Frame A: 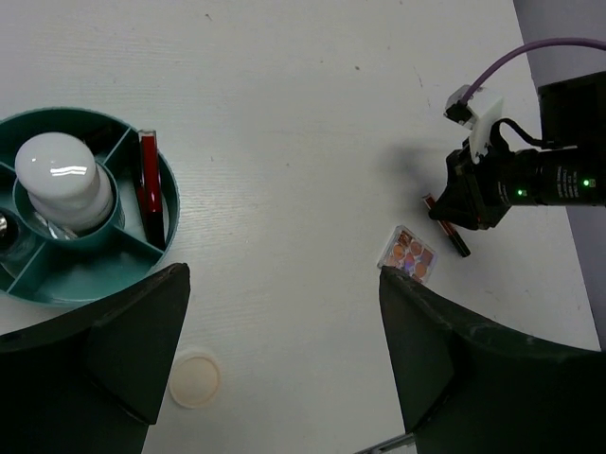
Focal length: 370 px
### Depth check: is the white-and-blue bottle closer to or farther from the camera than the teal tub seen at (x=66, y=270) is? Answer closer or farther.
closer

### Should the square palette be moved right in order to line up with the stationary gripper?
No.

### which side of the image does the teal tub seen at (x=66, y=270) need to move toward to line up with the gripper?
right

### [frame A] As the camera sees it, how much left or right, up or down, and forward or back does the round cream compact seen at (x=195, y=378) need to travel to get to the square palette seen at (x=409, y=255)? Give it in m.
right: 0.247, up: 0.110, forward: 0.132

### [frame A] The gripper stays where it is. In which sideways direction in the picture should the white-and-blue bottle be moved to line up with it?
right

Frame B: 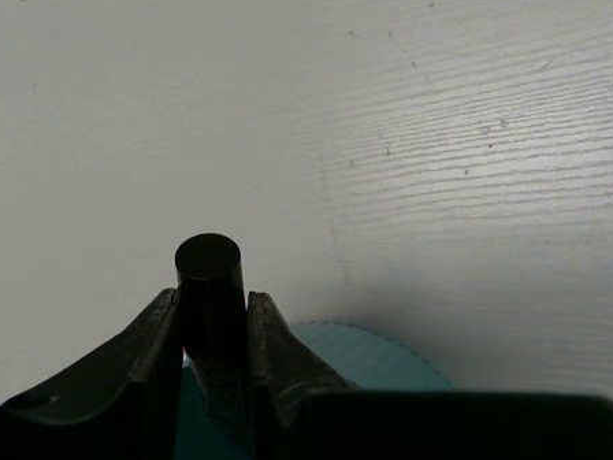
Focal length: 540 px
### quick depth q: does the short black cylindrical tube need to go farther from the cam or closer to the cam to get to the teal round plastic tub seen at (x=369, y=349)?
farther

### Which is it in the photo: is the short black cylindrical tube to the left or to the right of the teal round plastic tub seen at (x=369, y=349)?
left

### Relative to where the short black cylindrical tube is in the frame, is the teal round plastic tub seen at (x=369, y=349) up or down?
down

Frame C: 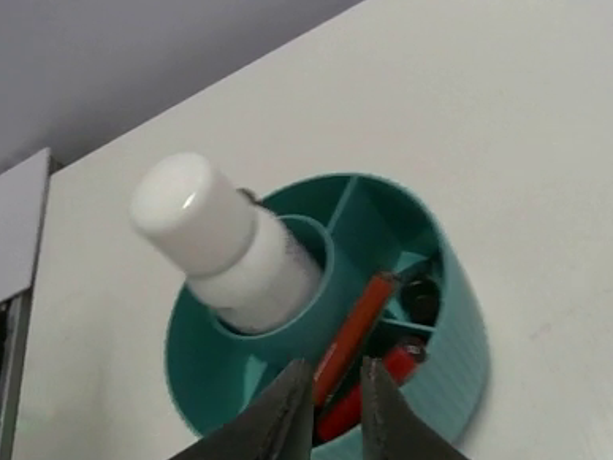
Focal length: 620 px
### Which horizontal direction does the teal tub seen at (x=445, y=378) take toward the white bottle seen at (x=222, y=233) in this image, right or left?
left

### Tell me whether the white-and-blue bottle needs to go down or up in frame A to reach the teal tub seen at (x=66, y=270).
down

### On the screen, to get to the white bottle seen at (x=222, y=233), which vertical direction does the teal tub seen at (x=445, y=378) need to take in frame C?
up

